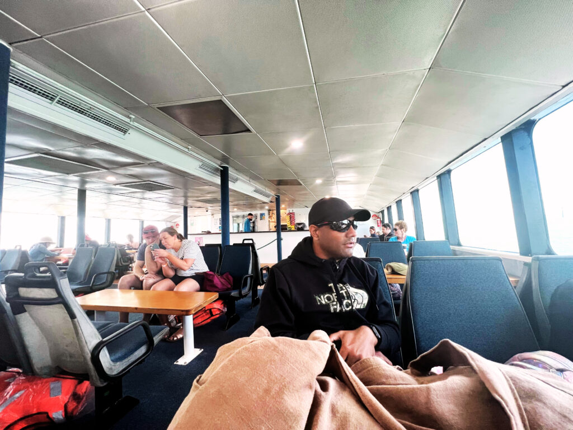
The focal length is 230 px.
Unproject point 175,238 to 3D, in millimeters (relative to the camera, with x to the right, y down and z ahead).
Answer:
(-1500, 314, 3135)

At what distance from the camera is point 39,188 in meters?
5.86

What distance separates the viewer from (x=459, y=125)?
9.28ft

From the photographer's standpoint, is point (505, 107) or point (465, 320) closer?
point (465, 320)

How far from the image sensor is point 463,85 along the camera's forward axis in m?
2.12

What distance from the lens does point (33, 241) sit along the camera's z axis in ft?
34.7

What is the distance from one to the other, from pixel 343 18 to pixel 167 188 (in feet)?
19.8

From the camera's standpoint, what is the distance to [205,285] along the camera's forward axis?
3188 mm

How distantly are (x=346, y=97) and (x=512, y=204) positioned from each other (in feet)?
8.18

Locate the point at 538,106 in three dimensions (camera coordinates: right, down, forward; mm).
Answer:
(2513, -1079, 2314)

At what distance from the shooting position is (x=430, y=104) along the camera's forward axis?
253 cm

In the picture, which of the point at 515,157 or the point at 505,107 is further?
the point at 515,157

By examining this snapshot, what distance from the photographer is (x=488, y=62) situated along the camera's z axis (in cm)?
181

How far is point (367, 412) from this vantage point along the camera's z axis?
479mm

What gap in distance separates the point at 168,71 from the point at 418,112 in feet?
8.88

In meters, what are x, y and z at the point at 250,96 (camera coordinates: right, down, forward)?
(-0.38, -1.28, 2.50)

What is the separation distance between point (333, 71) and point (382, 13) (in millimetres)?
607

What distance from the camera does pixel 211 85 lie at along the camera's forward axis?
2314 millimetres

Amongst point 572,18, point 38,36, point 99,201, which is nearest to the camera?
point 572,18

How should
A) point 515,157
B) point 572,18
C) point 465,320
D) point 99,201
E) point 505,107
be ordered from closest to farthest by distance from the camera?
point 465,320, point 572,18, point 505,107, point 515,157, point 99,201

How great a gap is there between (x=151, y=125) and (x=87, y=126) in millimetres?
735

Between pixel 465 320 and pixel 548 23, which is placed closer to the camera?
pixel 465 320

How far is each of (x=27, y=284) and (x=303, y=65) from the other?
8.09 ft
